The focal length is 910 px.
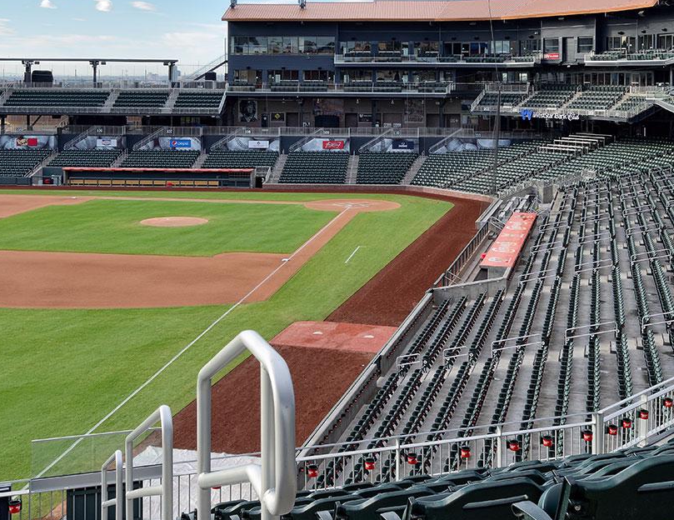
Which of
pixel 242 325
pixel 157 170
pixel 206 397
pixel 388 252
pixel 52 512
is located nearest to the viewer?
pixel 206 397

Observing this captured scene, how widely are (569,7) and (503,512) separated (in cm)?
8178

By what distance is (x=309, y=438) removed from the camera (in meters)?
18.7

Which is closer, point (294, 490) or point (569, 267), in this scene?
point (294, 490)

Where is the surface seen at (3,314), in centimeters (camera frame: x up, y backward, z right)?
(-188, -3114, -1134)

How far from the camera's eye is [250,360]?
957 inches

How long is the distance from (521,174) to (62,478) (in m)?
55.0

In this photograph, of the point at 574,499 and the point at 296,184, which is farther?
the point at 296,184

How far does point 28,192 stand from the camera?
7221 centimetres

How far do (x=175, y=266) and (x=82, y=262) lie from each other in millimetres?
4458

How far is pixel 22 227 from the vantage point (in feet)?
175

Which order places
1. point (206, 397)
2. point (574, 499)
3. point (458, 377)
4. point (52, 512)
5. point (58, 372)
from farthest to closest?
1. point (58, 372)
2. point (458, 377)
3. point (52, 512)
4. point (206, 397)
5. point (574, 499)

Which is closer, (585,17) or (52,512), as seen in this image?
(52,512)

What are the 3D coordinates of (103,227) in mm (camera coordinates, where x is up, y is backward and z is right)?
(1866, -53244, -13515)

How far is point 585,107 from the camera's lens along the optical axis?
70077mm

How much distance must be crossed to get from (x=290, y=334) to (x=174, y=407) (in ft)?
23.8

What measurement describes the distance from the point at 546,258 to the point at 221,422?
17.1 metres

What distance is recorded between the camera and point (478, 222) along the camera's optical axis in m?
47.6

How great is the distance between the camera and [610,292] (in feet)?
84.6

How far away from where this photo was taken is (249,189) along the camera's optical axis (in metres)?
75.7

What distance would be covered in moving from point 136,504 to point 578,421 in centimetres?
813

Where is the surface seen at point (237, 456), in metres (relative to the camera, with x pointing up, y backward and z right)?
(-3.70, -16.92, -1.88)

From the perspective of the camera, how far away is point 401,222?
54.5 m
